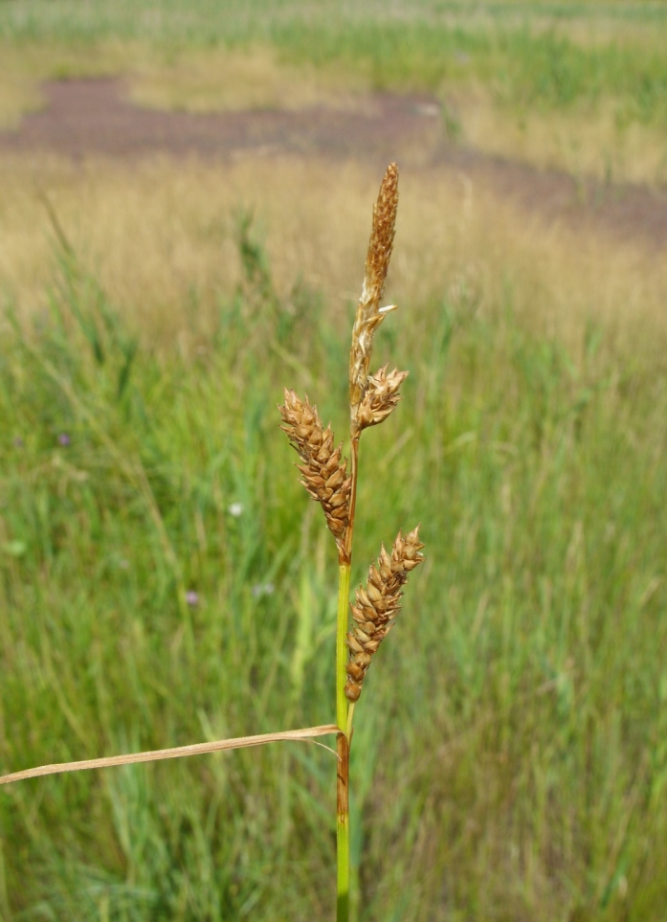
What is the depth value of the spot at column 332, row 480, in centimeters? approximately 13.0cm
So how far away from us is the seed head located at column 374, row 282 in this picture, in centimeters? approximately 12.6cm
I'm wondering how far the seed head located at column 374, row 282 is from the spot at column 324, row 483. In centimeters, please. approximately 2.3cm
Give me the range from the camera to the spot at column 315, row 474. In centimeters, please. approximately 13.0cm
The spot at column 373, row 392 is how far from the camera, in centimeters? approximately 13.1cm
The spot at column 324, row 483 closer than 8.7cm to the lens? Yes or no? no
